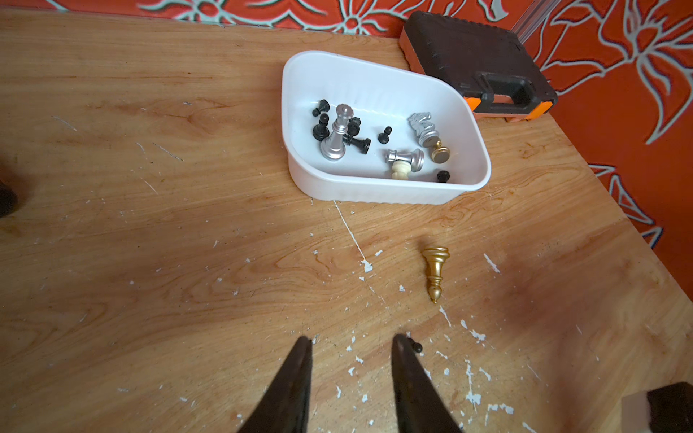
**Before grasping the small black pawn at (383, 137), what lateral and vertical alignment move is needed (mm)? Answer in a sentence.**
Move the gripper 46 millimetres to the right and 20 millimetres up.

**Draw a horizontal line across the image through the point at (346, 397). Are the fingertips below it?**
No.

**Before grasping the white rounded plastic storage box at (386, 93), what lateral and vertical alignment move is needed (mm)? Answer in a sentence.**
Move the gripper 49 millimetres to the right and 70 millimetres up.

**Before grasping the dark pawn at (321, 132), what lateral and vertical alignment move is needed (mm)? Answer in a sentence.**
Move the gripper 36 millimetres to the left and 32 millimetres up.

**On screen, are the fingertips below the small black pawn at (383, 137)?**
Yes.

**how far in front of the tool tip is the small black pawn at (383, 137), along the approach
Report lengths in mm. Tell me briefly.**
277 millimetres ahead.

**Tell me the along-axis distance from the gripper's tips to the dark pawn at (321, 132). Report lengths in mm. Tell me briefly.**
About 245 millimetres.

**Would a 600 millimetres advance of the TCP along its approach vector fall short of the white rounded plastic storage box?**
no

